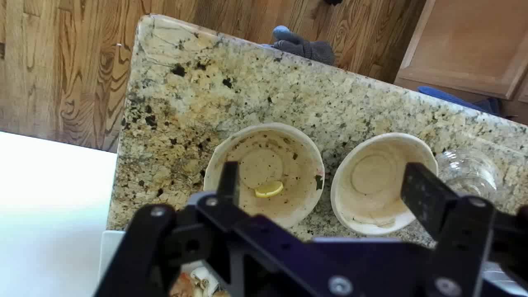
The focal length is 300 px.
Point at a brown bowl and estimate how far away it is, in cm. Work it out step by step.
Position in the image: (262, 164)
Endpoints: (219, 144), (321, 195)
Size in the image = √((321 - 219)² + (195 - 144)²) = 114 px
True size ≈ 20.1 cm
Depth = focal length × true size / size in the image = 300 × 20.1 / 114 = 52.9 cm
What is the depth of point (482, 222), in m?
0.099
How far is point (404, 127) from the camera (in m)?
0.586
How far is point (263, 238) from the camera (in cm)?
8.8
